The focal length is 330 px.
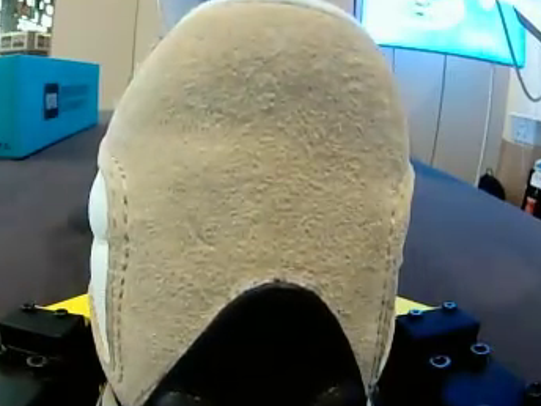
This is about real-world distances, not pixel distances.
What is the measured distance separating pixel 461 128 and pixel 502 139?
57.8 cm

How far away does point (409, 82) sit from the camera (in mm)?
2223

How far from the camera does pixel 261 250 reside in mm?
56

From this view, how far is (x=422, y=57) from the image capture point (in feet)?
7.053

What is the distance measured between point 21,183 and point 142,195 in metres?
0.322

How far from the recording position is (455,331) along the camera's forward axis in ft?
0.225

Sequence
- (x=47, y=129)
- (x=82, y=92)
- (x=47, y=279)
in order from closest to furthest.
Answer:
(x=47, y=279)
(x=47, y=129)
(x=82, y=92)

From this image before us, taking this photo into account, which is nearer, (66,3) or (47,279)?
(47,279)

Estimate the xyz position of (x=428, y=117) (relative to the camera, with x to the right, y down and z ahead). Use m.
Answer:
(1.237, -0.625, 2.311)

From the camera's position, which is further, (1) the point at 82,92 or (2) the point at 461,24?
(2) the point at 461,24

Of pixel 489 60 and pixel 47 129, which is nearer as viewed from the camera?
pixel 47 129

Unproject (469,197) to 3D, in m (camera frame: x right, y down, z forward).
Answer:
(0.263, 0.000, 0.383)

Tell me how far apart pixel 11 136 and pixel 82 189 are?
0.572 feet

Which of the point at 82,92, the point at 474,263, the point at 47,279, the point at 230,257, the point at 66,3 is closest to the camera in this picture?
the point at 230,257

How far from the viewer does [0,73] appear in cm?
29.7

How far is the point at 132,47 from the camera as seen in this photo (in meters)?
2.119

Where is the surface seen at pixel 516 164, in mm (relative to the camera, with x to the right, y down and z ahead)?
(2121, -250, 2269)

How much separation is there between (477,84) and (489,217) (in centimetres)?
250.5

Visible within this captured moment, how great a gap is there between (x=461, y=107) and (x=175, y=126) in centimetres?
278.0

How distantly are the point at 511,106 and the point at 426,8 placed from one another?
152.0 centimetres

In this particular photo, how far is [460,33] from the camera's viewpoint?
4.925 ft

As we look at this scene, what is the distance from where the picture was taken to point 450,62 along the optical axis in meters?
2.139

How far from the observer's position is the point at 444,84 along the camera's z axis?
221.4 cm
